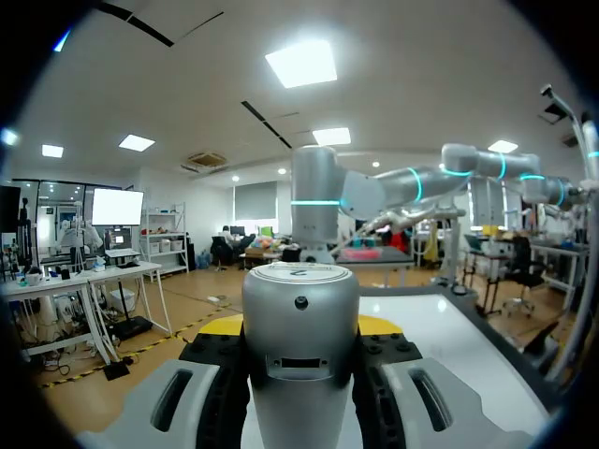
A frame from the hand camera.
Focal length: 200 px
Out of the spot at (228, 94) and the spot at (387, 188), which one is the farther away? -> The spot at (228, 94).
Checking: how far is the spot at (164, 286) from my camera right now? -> Around 2.94 metres.
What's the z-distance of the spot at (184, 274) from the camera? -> Around 3.99 metres.
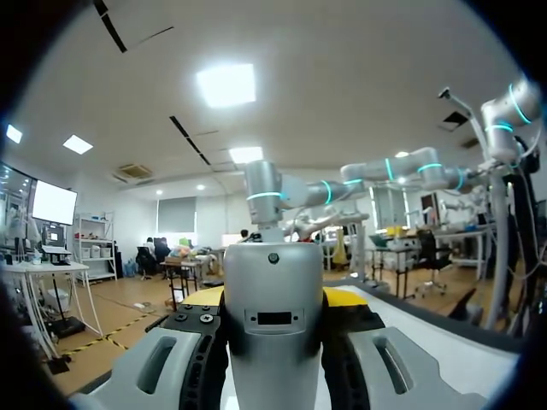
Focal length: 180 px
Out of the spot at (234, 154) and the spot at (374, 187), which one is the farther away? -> The spot at (374, 187).
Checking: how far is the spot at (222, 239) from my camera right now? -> Around 4.77 metres.
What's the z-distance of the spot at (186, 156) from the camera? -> Around 3.10 metres.
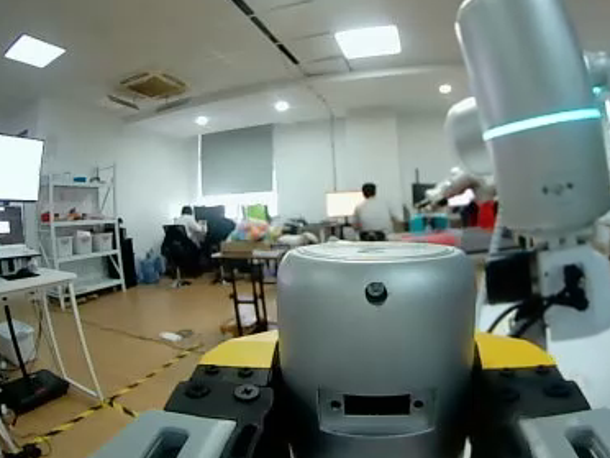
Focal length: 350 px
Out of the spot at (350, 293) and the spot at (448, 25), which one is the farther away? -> The spot at (448, 25).
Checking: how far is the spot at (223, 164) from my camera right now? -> Around 5.47 metres.
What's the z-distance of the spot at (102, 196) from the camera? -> Around 4.54 metres.
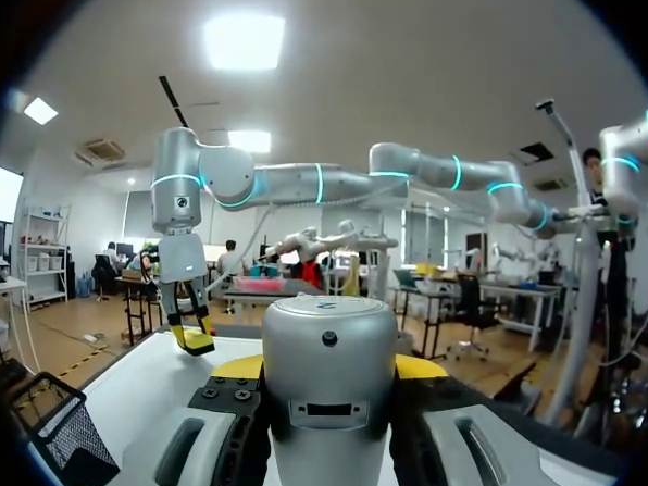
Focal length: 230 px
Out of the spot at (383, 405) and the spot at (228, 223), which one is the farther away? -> The spot at (228, 223).
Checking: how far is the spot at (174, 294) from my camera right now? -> Around 0.34 metres.
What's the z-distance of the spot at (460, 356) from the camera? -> Around 1.99 metres.
